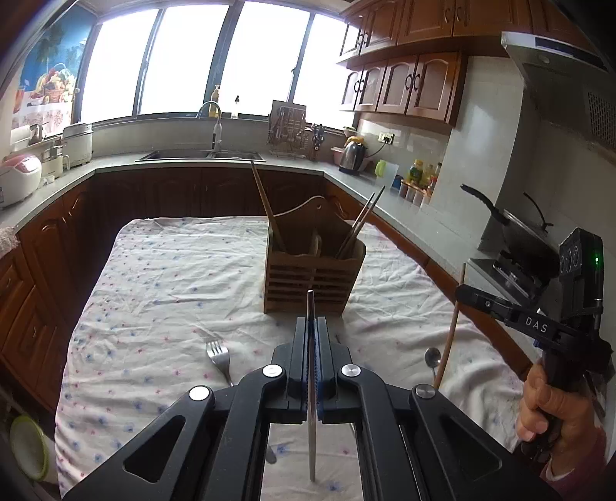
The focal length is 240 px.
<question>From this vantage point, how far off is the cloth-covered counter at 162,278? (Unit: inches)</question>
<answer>15.3in</answer>
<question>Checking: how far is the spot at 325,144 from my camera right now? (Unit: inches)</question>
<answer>68.1in</answer>
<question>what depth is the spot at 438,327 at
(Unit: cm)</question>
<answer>43.0cm</answer>
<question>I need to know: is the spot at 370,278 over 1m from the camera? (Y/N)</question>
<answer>N</answer>
